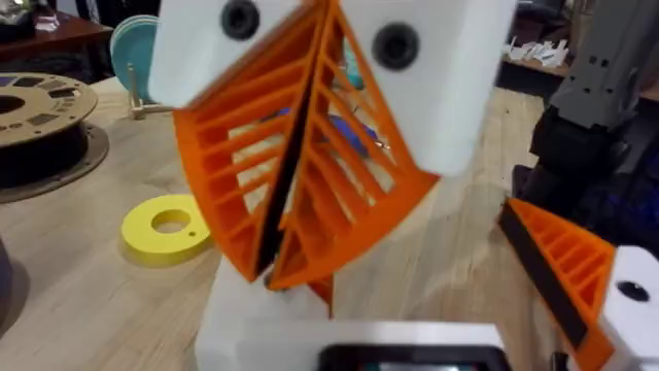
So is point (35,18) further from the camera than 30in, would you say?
yes
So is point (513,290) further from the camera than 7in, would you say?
yes
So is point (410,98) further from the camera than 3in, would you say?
yes
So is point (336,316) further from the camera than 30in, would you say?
no
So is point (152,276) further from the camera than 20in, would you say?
no
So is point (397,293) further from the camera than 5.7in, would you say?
yes
